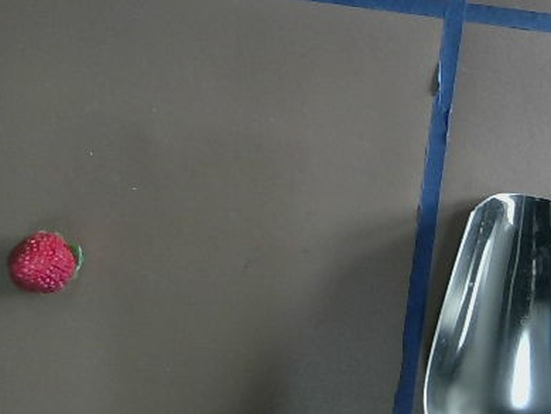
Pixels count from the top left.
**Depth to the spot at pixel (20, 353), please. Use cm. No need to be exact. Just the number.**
37

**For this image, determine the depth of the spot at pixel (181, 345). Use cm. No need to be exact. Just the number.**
36

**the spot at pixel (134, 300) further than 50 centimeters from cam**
no

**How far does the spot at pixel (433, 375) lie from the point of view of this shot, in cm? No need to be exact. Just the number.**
32

